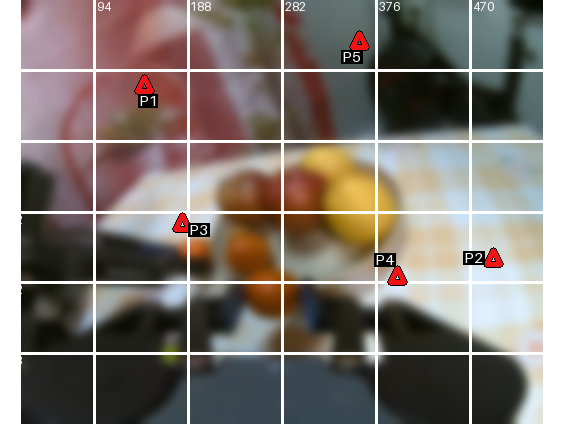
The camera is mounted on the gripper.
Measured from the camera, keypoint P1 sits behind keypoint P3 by 0.215 m.
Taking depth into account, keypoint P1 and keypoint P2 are 0.792 m apart.
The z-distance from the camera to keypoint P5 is 1.198 m.
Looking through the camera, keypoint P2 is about 0.163 m away.
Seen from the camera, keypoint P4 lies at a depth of 0.191 m.
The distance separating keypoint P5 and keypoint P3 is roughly 1.432 m.
